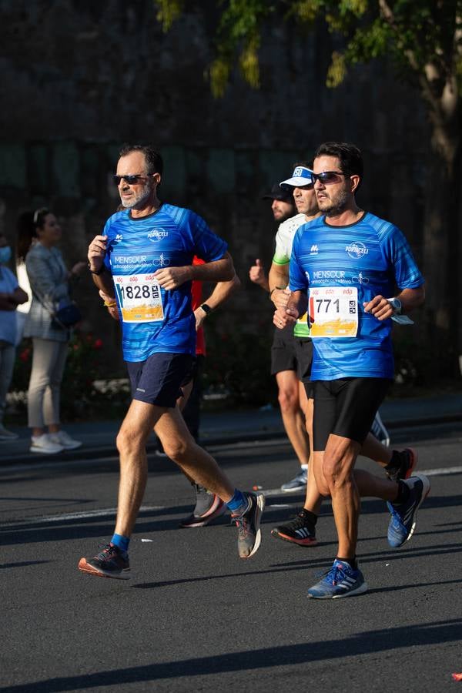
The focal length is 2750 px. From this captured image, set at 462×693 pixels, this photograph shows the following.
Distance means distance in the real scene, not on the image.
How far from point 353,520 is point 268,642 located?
1.85m

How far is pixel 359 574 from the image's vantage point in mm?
12648

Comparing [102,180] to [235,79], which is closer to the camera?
[102,180]

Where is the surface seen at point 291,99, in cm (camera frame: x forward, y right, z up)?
(5147, 113, 462)

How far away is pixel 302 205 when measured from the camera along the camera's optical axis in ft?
54.4

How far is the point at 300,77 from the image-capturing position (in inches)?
2023

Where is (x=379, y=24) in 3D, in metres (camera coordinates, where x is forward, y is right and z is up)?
(31.44, 1.69, 3.68)

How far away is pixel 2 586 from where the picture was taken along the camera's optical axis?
1316 centimetres

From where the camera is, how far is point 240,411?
1174 inches

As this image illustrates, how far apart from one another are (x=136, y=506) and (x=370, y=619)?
193 centimetres

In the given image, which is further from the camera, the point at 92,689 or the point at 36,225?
the point at 36,225

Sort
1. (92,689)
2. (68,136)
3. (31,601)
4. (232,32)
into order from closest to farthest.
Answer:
(92,689), (31,601), (232,32), (68,136)

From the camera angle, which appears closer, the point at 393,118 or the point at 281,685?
the point at 281,685

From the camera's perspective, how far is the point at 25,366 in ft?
91.9

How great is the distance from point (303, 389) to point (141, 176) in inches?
167

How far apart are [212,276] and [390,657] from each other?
12.4 ft

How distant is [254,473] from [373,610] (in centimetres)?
907

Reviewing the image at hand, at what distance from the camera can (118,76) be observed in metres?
48.4

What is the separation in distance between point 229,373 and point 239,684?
20.7 meters

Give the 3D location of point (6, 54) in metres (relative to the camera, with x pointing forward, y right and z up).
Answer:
(46.22, -3.77, 4.91)

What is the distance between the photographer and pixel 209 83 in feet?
163

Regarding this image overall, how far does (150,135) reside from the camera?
163ft

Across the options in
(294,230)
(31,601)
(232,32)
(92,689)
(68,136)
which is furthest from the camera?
(68,136)
